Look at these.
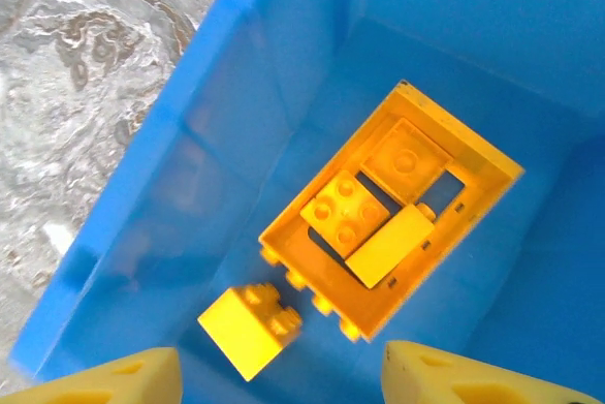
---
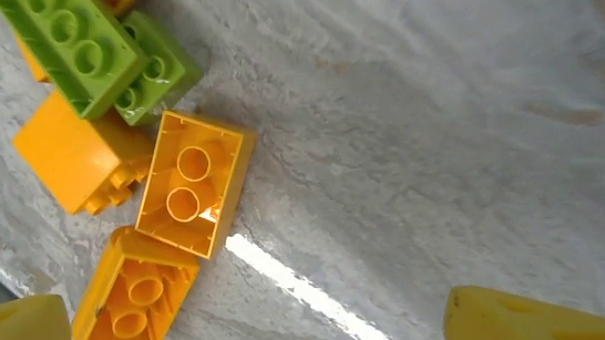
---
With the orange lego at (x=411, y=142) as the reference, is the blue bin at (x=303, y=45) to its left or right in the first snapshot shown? Left
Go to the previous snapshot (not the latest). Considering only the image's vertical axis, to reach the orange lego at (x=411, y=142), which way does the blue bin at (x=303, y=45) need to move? Down
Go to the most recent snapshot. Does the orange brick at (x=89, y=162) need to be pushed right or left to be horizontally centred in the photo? Right
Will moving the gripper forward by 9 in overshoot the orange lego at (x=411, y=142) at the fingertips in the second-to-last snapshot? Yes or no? Yes
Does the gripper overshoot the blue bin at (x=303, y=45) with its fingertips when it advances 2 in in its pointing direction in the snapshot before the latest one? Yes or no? No
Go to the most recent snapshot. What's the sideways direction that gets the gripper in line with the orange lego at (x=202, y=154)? Left
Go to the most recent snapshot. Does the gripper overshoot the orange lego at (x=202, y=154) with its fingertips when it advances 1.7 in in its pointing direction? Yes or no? No
